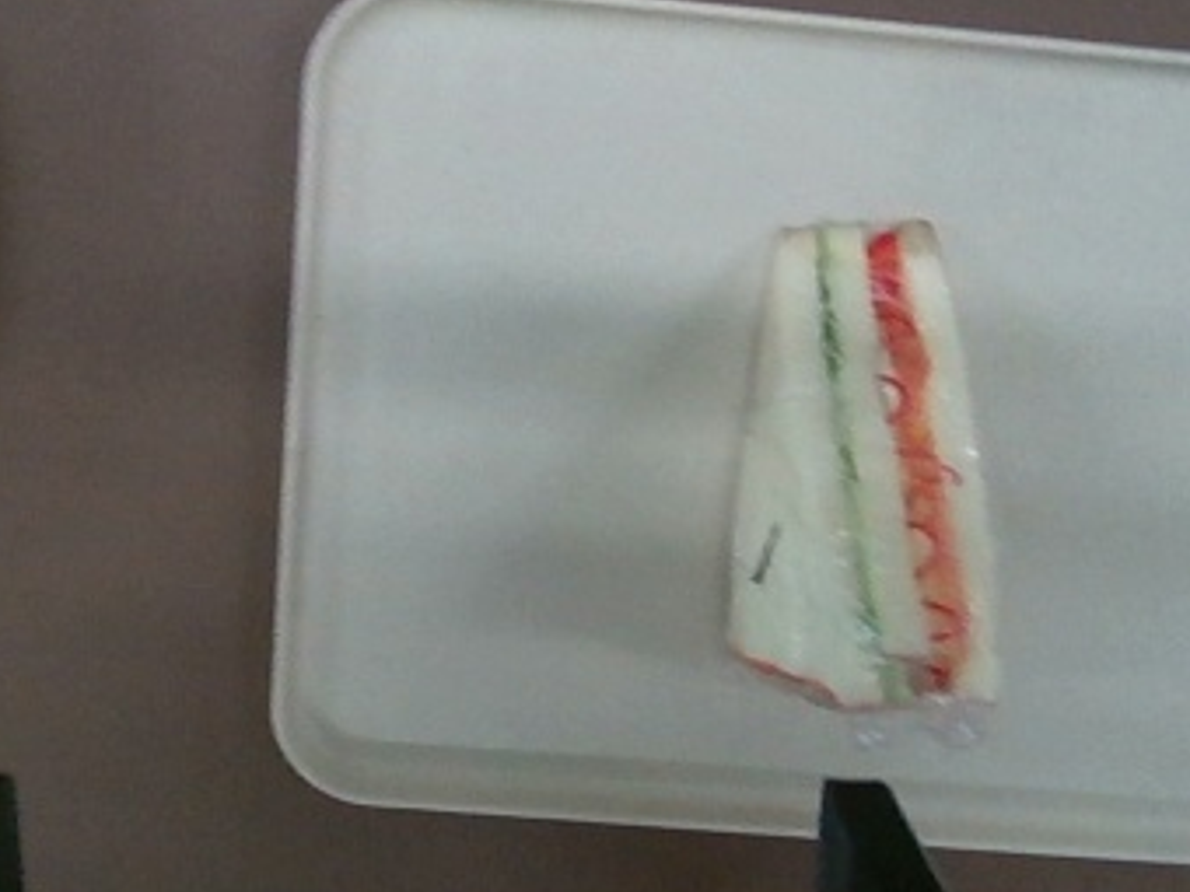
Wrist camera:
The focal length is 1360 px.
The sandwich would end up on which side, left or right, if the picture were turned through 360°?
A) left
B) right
B) right
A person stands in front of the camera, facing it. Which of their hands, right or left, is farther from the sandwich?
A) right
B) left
A) right
